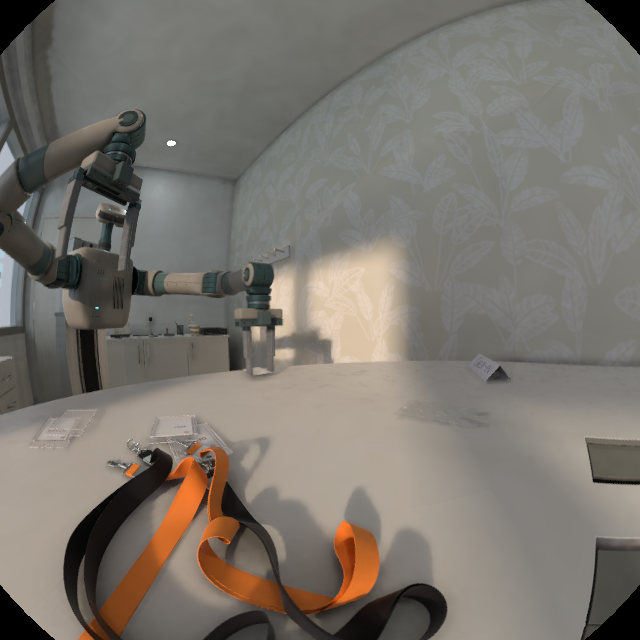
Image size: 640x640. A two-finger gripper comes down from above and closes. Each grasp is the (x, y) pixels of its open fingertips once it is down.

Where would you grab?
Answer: [[316, 568], [394, 565]]

